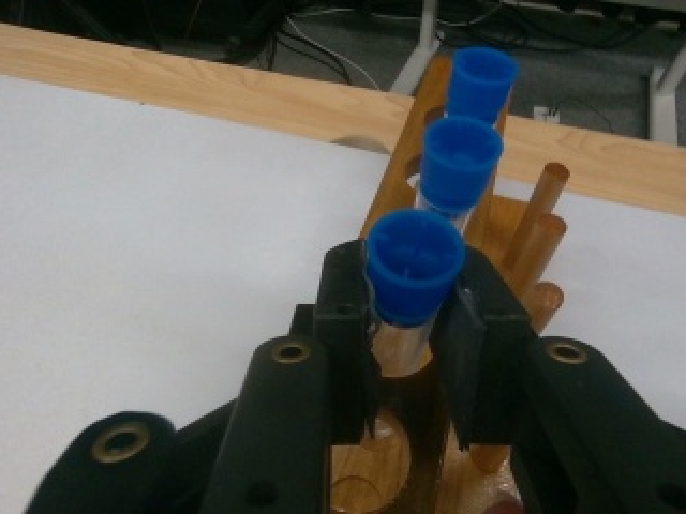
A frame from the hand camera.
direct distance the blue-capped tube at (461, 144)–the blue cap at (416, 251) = 0.021 meters
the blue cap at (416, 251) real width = 0.016 meters
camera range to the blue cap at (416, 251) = 0.084 meters
